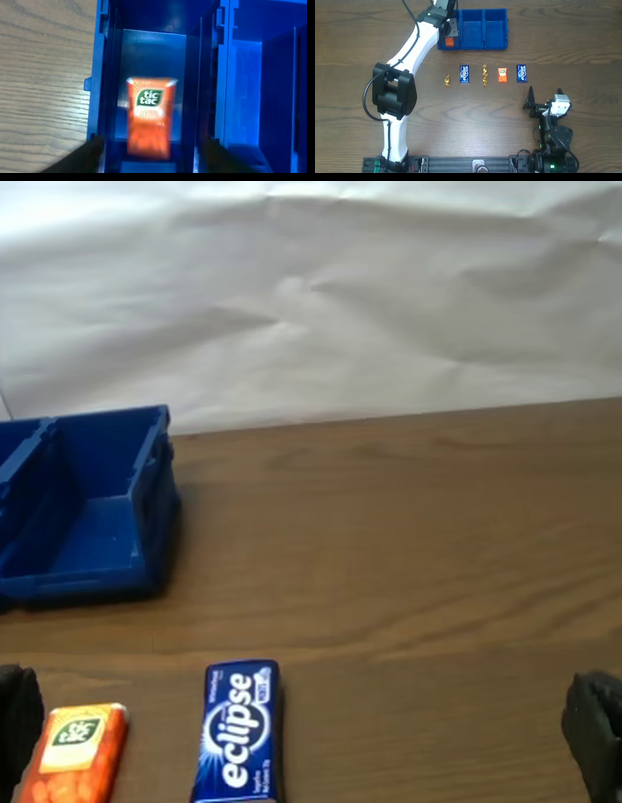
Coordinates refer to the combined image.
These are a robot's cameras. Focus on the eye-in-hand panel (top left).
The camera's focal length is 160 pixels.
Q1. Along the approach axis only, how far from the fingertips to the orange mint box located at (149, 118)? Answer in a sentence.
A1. Ignoring sideways offset, the orange mint box located at (149, 118) is ahead of the fingertips along the gripper's pointing direction by 2.0 inches.

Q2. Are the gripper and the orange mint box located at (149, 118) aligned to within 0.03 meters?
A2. Yes.

